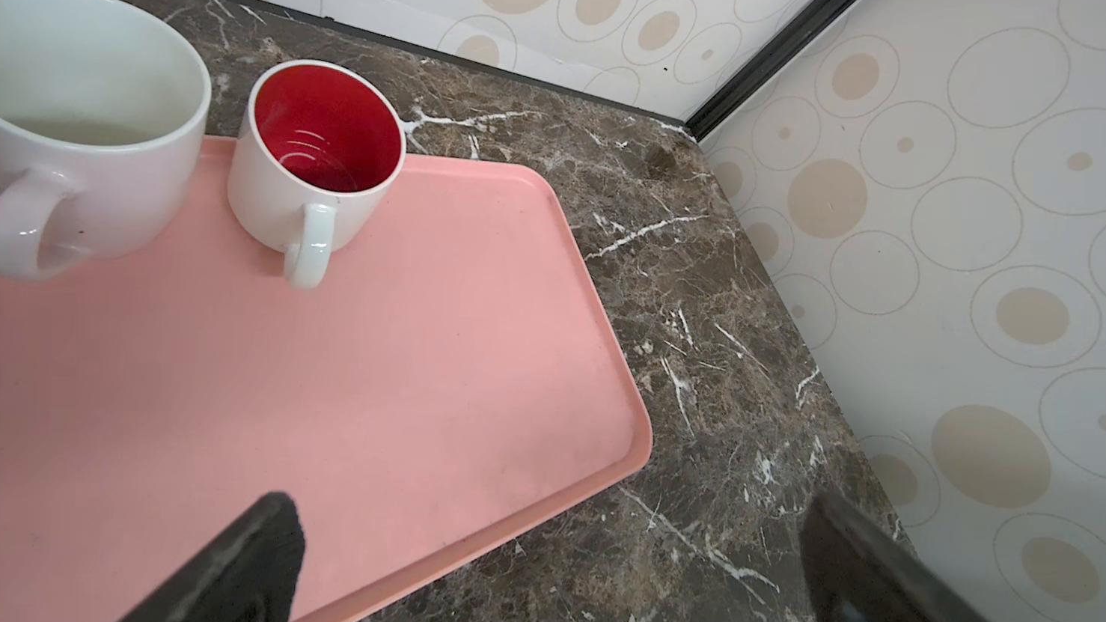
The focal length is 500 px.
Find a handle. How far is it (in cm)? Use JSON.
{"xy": [307, 257], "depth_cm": 26.6}
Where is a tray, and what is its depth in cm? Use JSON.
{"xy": [422, 394], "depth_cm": 32.1}
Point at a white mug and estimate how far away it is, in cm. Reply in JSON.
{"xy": [78, 82], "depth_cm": 23.0}
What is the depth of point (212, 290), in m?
0.281
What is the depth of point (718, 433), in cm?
46.9
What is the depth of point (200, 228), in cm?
29.4
